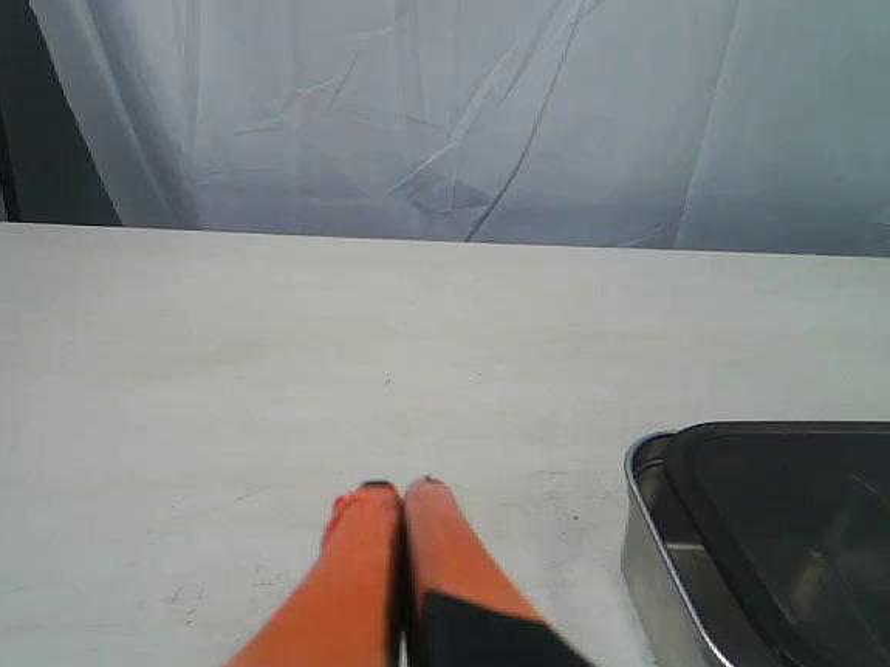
In this image, the lunch box located at (x=675, y=571) sits on the gripper's right.
The forward offset of the lunch box located at (x=675, y=571) from the gripper's fingertips along the gripper's axis is 14cm.
